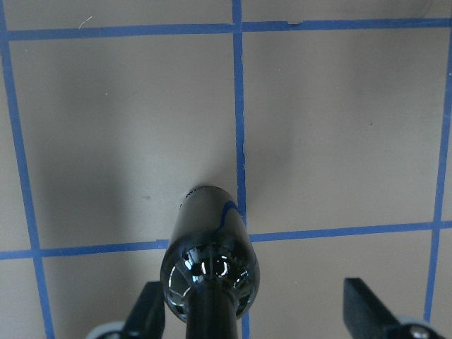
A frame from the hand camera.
**Question:** In gripper-forward terms, how far away is the bottle at (210, 279) from the tips? (Unit: centimeters) Round it. Answer in a sentence.
**Answer:** The fingertips would come level with the bottle at (210, 279) after a forward move of 5 cm.

**Question:** is the bottle at (210, 279) left of the jaws
Yes or no?
**Answer:** yes

